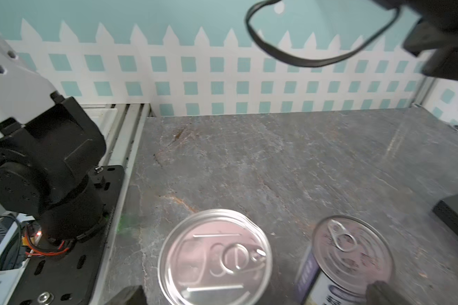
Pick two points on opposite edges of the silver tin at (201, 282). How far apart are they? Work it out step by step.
Real size ≈ 6.8 cm
Opposite edges: (158, 265), (256, 304)
Apparent size = √((256 - 158)² + (304 - 265)²) = 105 px
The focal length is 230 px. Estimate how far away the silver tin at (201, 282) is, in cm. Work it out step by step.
Distance = focal length × real size / apparent size = 230 × 6.8 / 105 = 14.9 cm
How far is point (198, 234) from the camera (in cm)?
17.4
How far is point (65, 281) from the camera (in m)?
0.247
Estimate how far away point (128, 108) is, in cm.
52.2
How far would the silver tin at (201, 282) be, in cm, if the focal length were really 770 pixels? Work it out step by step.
Distance = focal length × real size / apparent size = 770 × 6.8 / 105 = 49.9 cm
